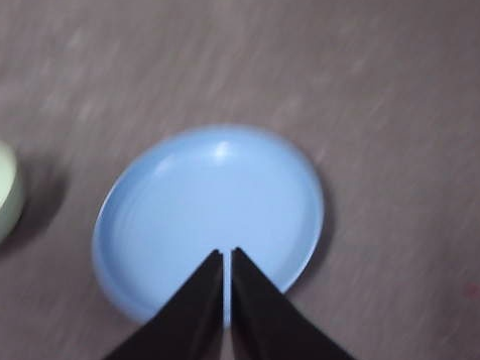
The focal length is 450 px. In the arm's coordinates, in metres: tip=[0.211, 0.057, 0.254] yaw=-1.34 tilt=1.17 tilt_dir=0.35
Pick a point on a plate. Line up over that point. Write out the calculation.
Plate: pixel (208, 213)
Spot straight below the gripper: below the picture
Offset right in the picture ≈ -0.077 m
Offset up in the picture ≈ 0.195 m
Picture right, in the arm's axes = (cos(yaw), sin(yaw)) = (cos(-1.34), sin(-1.34)) = (0.229, -0.973)
Picture up, in the arm's axes = (-sin(yaw), cos(yaw)) = (0.973, 0.229)
Move = offset right × picture right + offset up × picture up = -0.077 × (0.229, -0.973) + 0.195 × (0.973, 0.229) = (0.172, 0.120) m
New position = tip + move = (0.211, 0.057) + (0.172, 0.120) = (0.383, 0.177) m
Length of the move = √(0.172² + 0.120²) = 0.210 m
Already lined up (within 0.02 m)? 0.210 ≥ 0.02, so no
